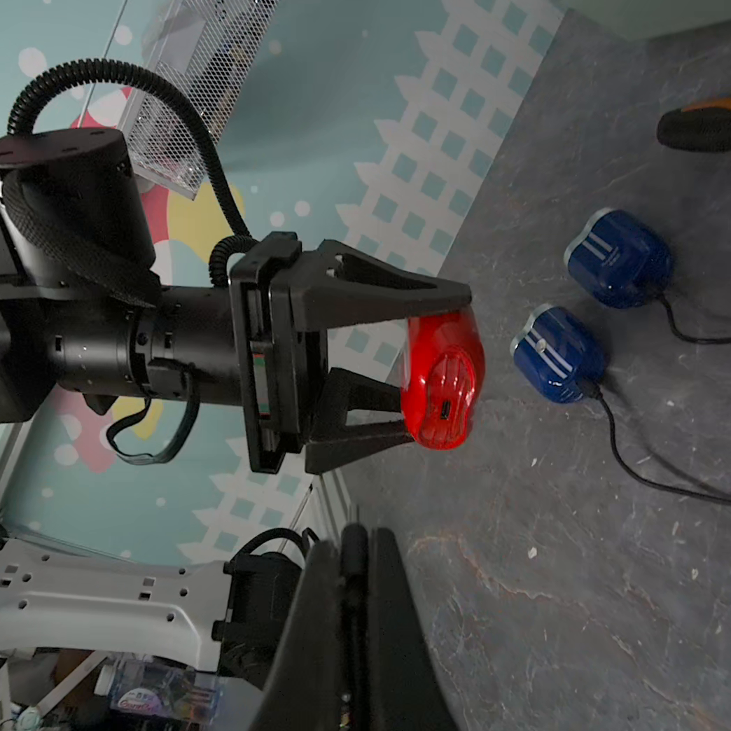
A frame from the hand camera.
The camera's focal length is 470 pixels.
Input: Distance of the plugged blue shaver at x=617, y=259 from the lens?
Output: 32 centimetres
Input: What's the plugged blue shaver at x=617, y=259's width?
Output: 7 centimetres
